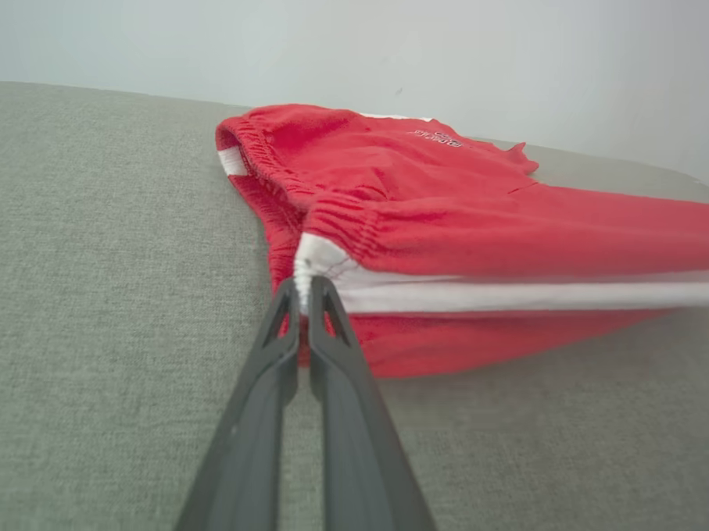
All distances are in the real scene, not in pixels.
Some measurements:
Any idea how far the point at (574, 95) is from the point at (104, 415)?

roughly 79.6 cm

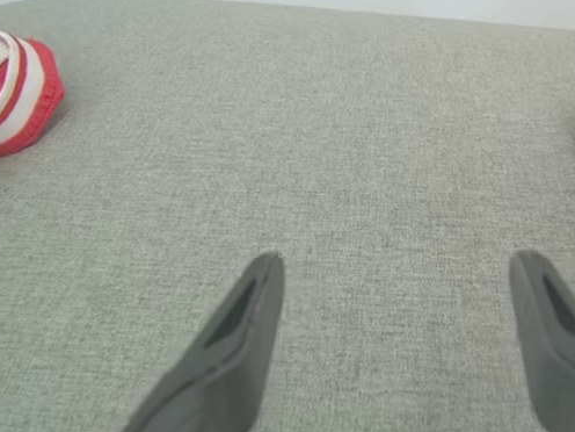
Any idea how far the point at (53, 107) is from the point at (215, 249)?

roughly 12.4 cm

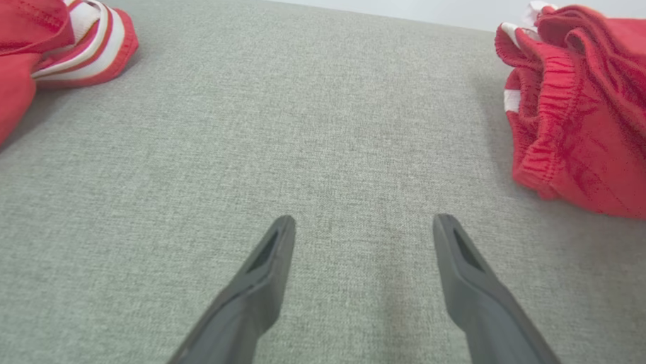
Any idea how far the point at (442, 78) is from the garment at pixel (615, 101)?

roughly 13.5 cm

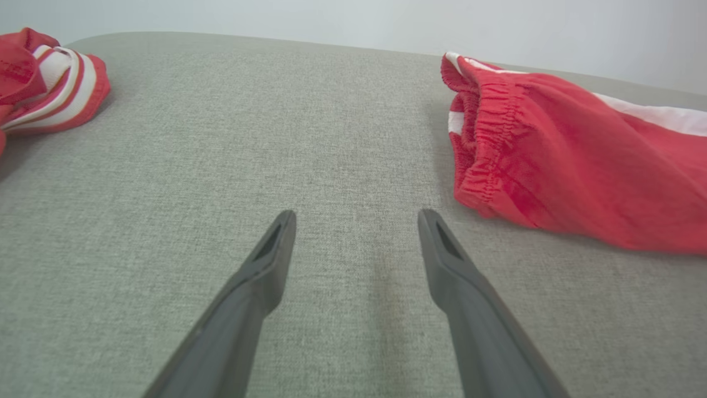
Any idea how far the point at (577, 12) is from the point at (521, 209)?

roughly 58.4 cm

